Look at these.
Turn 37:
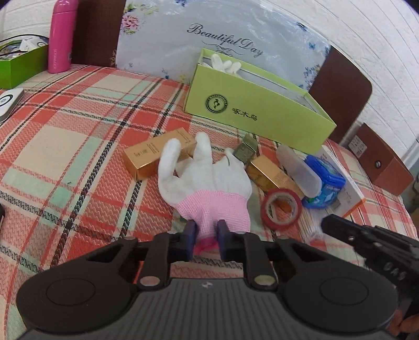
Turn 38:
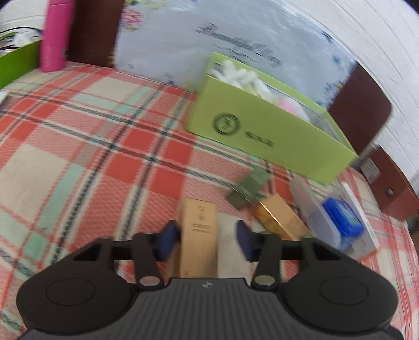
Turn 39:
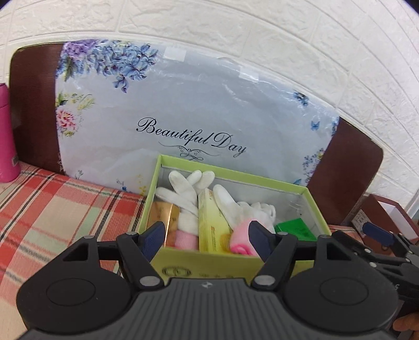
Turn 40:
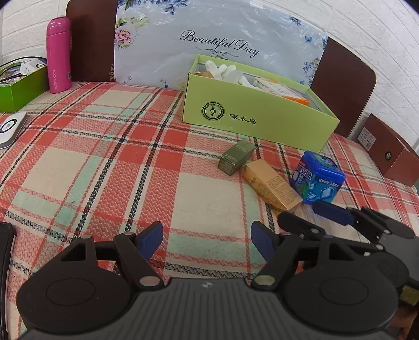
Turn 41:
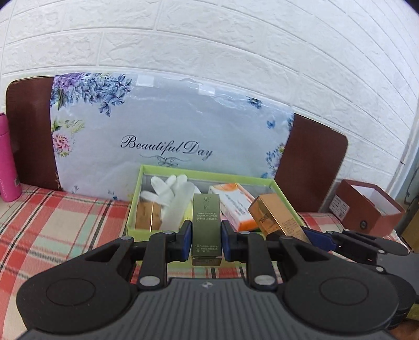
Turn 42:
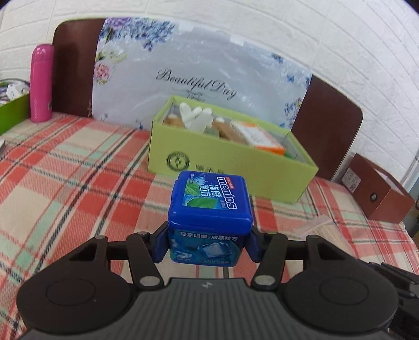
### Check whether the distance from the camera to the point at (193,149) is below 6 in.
No.

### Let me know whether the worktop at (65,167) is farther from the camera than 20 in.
No.

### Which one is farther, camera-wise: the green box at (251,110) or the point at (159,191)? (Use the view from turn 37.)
green box at (251,110)

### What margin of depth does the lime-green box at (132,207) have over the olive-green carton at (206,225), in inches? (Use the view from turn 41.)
4.4

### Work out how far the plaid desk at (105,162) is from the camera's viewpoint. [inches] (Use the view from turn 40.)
8.8

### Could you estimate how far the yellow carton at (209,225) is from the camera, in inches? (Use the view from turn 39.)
9.8

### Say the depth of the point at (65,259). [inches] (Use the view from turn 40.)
2.6

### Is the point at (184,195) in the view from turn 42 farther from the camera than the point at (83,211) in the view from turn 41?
No.

